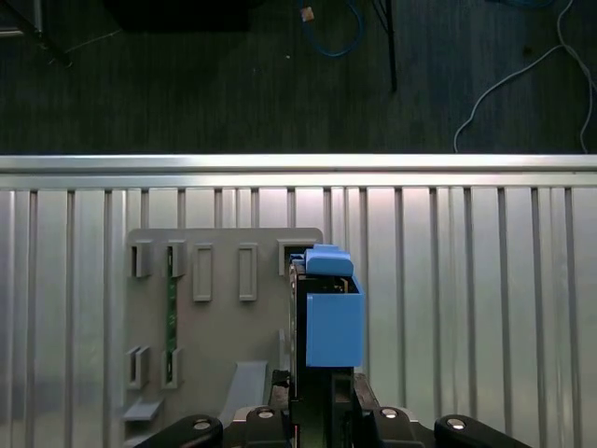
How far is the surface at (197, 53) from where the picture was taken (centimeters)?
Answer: 122.2 cm, roughly.
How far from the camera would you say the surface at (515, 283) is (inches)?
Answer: About 16.2 in from the camera.
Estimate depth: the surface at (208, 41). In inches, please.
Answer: Roughly 48.2 in from the viewpoint.
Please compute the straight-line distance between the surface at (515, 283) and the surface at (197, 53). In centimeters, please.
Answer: They're about 118.8 cm apart.
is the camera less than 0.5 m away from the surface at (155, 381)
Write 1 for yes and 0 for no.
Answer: 1
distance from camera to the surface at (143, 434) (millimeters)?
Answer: Roughly 356 mm from the viewpoint.
